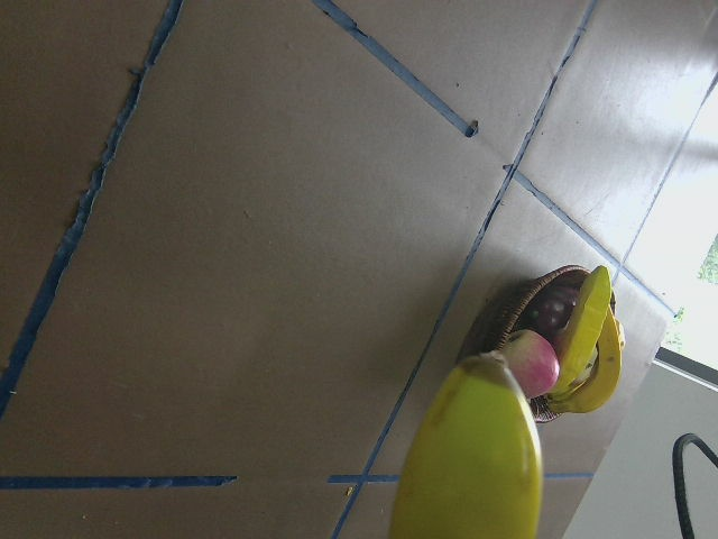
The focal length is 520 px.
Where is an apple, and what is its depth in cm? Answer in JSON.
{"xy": [530, 354], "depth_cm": 61.6}
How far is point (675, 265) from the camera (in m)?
1.041
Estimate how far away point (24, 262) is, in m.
0.313
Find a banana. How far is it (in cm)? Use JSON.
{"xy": [587, 398], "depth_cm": 72.2}
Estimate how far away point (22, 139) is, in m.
0.292
